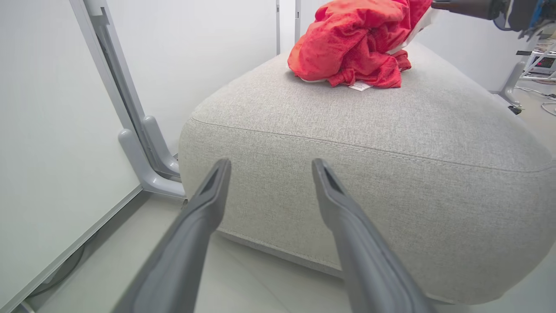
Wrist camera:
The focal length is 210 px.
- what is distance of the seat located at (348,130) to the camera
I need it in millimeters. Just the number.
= 268
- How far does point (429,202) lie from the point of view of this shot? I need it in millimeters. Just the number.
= 231
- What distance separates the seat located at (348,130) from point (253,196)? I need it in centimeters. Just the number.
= 16.7
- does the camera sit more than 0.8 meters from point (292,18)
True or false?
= True
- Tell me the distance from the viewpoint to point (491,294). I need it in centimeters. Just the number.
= 26.2
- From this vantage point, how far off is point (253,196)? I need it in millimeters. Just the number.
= 322
